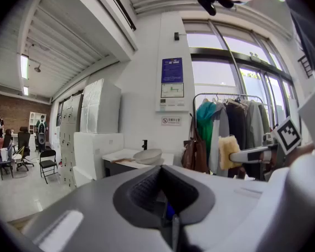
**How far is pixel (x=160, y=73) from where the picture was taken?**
1.115 metres

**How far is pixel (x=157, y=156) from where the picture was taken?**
0.750 metres

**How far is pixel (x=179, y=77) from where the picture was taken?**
1.033 metres

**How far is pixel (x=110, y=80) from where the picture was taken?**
1.411 metres

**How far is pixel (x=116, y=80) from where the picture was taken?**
1.368 metres

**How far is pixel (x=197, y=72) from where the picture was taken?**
1.334 metres

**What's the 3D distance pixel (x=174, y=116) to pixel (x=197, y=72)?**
1.093 metres

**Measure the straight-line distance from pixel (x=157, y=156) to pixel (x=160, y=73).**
1.132 metres

